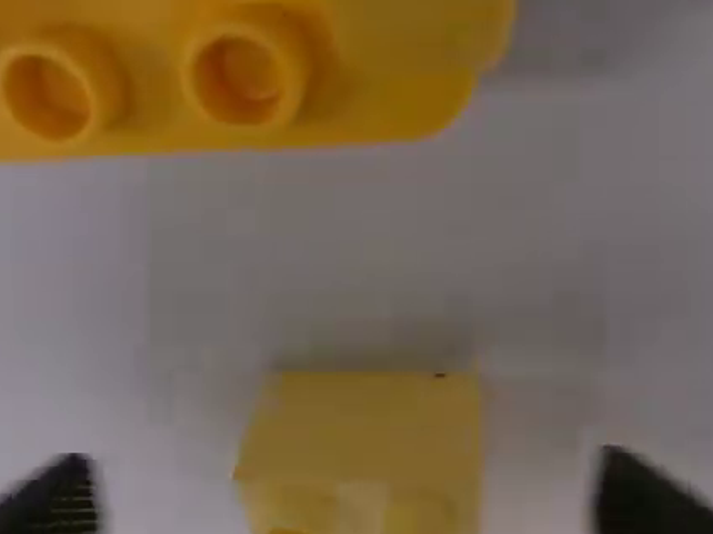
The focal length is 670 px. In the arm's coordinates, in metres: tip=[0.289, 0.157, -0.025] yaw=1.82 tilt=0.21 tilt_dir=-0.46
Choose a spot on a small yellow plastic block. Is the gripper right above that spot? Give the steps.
Small yellow plastic block: at (360, 465)
Spot straight below the gripper: (343, 487)
Error right in the picture ≈ 0.002 m
Error up in the picture ≈ 0.014 m
Picture right, in the arm's axes = (cos(yaw), sin(yaw)) = (cos(1.82), sin(1.82)) = (-0.247, 0.969)
Picture up, in the arm's axes = (-sin(yaw), cos(yaw)) = (-0.969, -0.247)
Move = error right × picture right + error up × picture up = 0.002 × (-0.247, 0.969) + 0.014 × (-0.969, -0.247) = (-0.014, -0.002) m
New position = tip + move = (0.289, 0.157) + (-0.014, -0.002) = (0.275, 0.155) m
Distance to move = √((-0.014)² + (-0.002)²) = 0.014 m
Lined up (within 0.02 m)? 0.014 < 0.02, so yes
